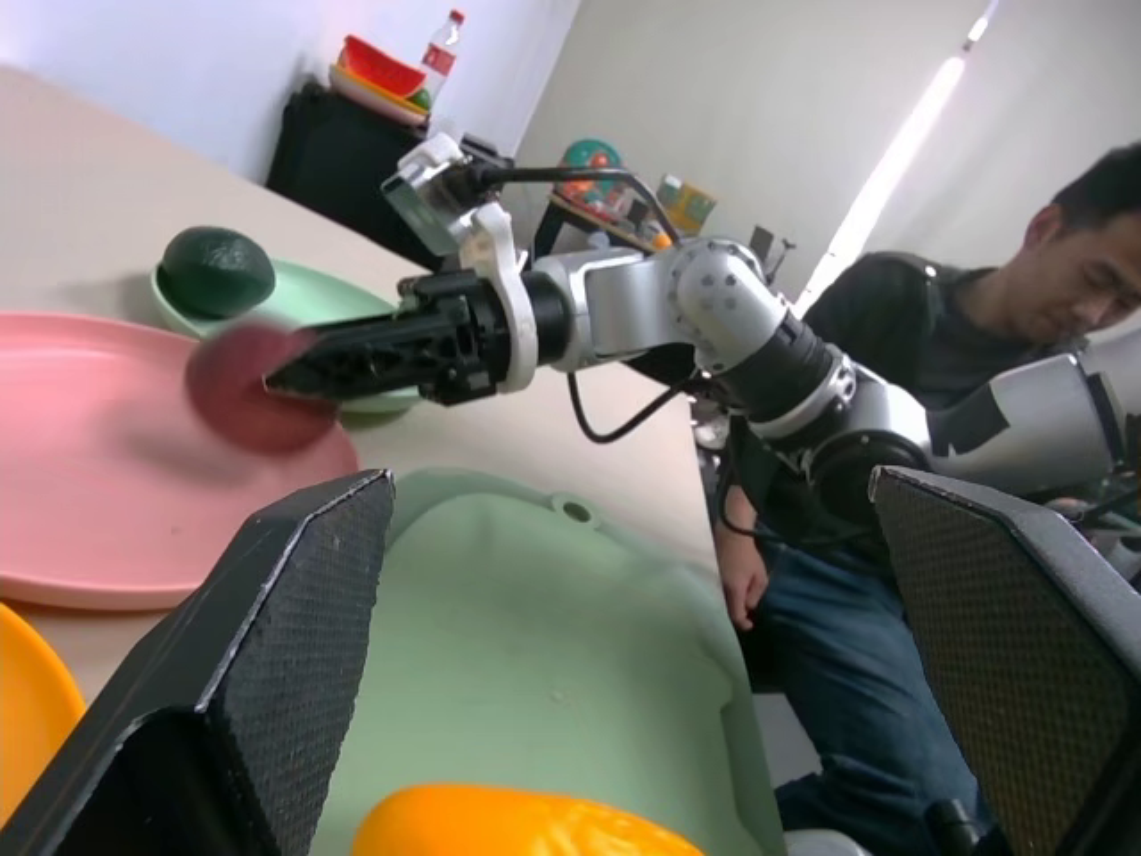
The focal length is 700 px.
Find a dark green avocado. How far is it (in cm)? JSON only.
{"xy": [216, 275], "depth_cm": 42.1}
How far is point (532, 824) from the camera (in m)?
0.171
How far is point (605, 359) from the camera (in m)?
0.371
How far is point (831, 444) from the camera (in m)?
0.364
